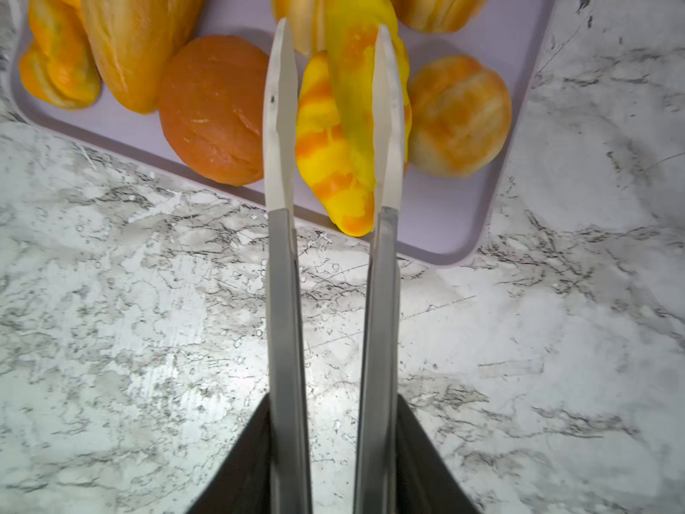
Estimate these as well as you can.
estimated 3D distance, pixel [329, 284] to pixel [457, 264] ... 10.5 centimeters
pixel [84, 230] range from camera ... 22.8 centimeters
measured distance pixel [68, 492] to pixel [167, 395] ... 11.3 centimeters
